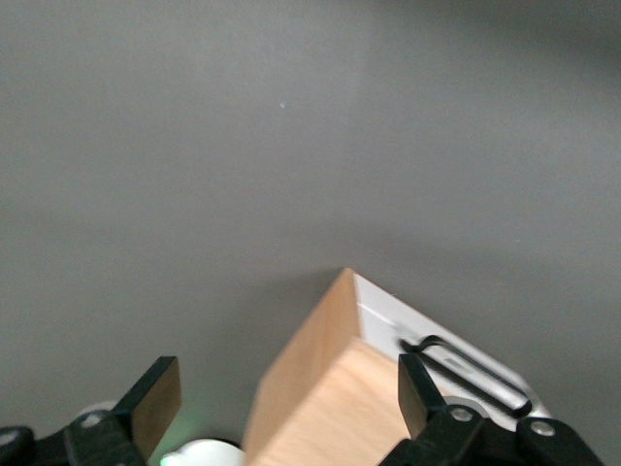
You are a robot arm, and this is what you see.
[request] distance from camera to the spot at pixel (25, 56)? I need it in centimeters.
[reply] Approximately 51.4 centimeters.
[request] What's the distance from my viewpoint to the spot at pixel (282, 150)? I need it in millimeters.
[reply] 536 millimeters.
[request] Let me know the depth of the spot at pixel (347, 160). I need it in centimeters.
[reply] Around 53.5 centimeters.
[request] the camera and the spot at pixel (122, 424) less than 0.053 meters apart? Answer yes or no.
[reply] No.
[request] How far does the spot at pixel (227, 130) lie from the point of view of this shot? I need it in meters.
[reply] About 0.531 meters.
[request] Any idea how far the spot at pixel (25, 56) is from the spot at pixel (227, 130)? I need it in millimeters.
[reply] Close to 292 millimeters.
